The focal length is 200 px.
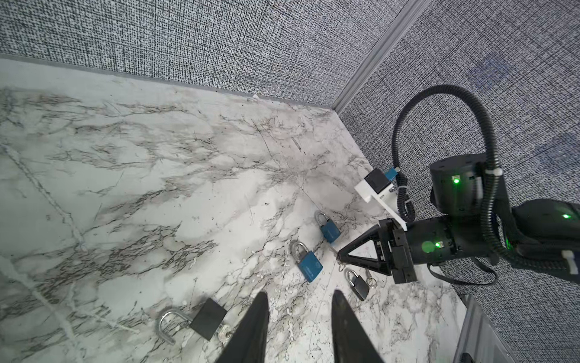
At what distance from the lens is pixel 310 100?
2.361ft

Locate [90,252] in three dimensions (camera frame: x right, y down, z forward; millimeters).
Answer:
(-226, 67, 220)

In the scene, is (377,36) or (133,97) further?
(377,36)

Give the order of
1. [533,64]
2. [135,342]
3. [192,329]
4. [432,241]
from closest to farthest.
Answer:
[135,342]
[192,329]
[432,241]
[533,64]

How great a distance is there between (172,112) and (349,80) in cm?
61.0

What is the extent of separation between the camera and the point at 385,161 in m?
0.723

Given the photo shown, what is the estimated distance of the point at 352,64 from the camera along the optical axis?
69.1cm

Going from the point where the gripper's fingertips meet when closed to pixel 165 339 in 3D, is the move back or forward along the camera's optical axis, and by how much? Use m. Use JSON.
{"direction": "forward", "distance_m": 0.120}

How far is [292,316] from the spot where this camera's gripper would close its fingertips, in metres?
0.239

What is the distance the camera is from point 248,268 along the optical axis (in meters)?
0.299

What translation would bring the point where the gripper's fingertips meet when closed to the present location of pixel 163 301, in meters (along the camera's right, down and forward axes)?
(-0.153, 0.072, 0.136)

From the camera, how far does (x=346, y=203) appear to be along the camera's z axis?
1.665 feet

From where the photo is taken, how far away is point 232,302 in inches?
10.47

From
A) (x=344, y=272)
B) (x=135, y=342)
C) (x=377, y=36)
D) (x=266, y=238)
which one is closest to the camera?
(x=135, y=342)

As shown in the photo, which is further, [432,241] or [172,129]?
[172,129]

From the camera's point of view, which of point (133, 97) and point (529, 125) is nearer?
point (133, 97)

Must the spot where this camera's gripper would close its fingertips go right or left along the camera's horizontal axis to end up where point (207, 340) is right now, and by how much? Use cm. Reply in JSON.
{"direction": "left", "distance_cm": 10.1}

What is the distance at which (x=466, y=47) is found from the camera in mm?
533

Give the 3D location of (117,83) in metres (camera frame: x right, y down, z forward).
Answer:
(-0.305, -0.161, 0.341)

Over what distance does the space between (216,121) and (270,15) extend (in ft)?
0.820

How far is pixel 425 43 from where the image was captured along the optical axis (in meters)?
0.595

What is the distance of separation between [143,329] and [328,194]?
15.10 inches

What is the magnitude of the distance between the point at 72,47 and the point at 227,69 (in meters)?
0.254

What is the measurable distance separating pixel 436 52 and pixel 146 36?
0.708 m

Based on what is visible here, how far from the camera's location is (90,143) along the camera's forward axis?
273 mm

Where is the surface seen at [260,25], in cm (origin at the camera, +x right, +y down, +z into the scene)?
(-8.4, -33.2, 45.0)
